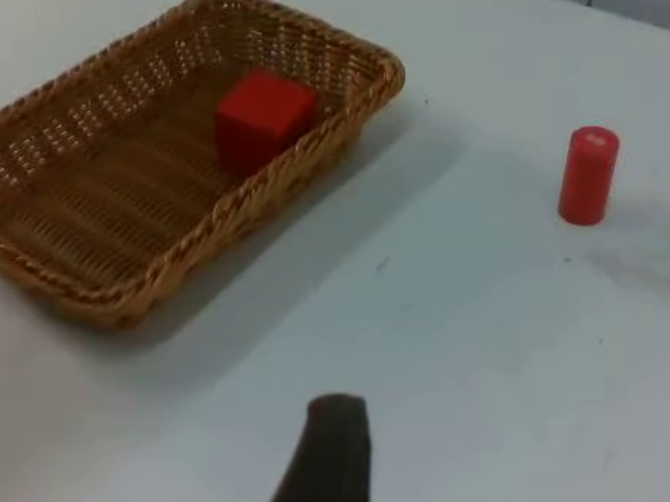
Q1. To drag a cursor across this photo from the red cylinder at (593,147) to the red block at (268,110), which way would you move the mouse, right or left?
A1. Left.

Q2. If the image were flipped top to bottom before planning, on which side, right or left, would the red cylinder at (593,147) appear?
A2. Right.

